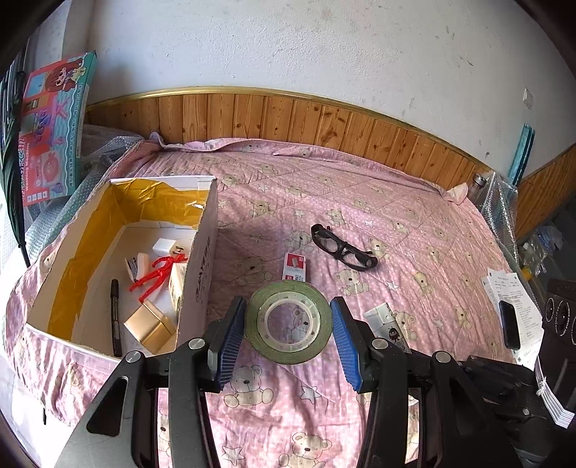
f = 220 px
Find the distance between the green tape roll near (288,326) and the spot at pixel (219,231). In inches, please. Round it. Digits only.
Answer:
14
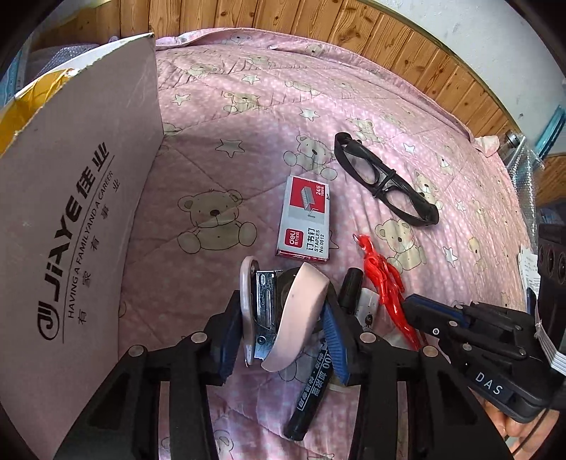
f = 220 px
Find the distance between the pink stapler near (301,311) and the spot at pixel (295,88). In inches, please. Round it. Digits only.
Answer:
13
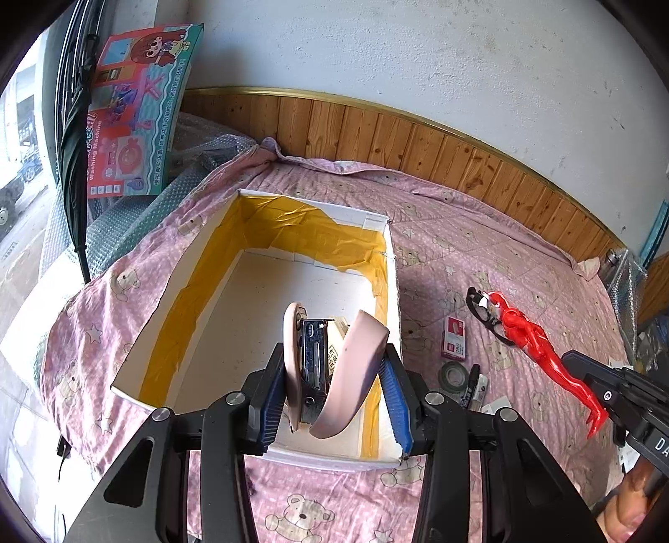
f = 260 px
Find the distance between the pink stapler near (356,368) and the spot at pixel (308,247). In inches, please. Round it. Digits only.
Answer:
13
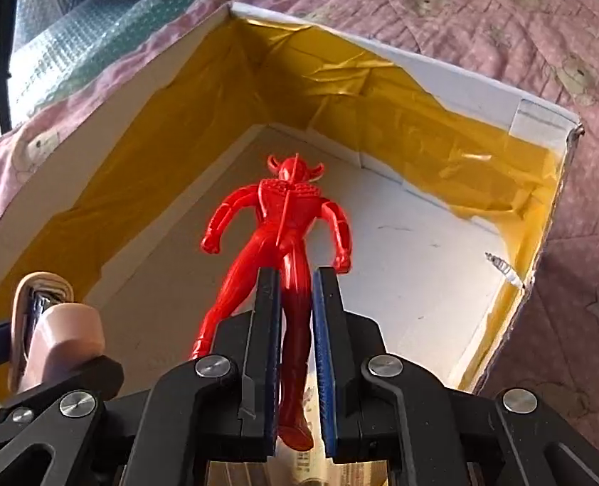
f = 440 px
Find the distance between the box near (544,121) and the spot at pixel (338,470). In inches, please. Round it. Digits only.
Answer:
7
